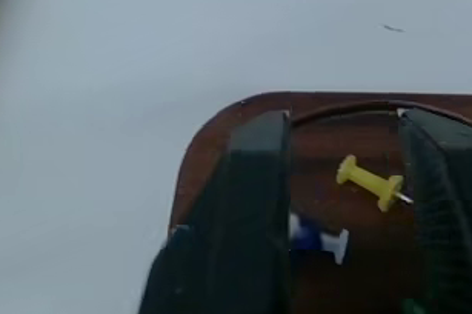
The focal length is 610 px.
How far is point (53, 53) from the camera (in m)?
0.17
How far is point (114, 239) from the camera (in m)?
0.14
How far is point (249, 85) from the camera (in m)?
0.16
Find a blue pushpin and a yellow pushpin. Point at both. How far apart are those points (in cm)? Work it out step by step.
Blue pushpin: at (306, 234), depth ~ 13.1 cm
Yellow pushpin: at (349, 173), depth ~ 13.7 cm
Offset across the image ~ 1.6 cm
Depth offset = 13.7 - 13.1 = 0.6 cm
Total distance = sqrt(offset across the image**2 + depth offset**2) = sqrt(1.6**2 + 0.6**2) = 1.7 cm
